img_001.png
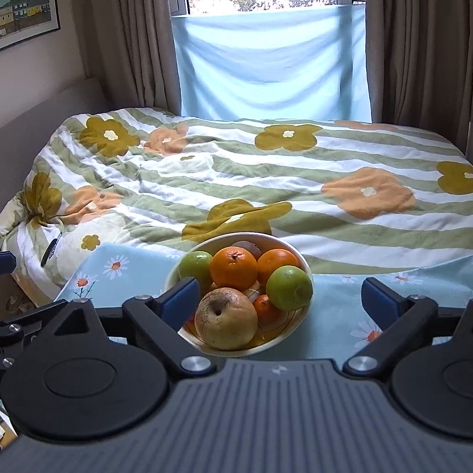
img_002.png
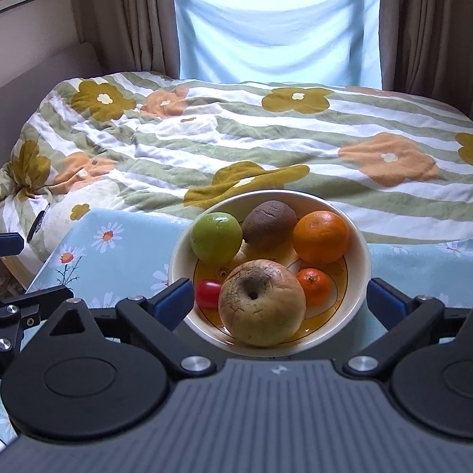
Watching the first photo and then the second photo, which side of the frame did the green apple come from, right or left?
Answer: right
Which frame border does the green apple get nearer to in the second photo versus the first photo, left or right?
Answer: left
